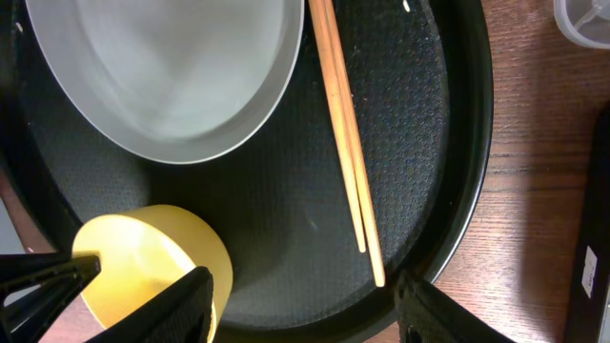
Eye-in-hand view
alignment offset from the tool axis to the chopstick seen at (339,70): right: 0.8in / up: 2.0in
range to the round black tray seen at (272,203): 8.4in
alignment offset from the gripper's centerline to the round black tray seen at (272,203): left: 0.8in / down: 1.5in
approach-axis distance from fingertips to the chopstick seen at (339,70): 4.0in
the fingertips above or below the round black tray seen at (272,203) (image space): below
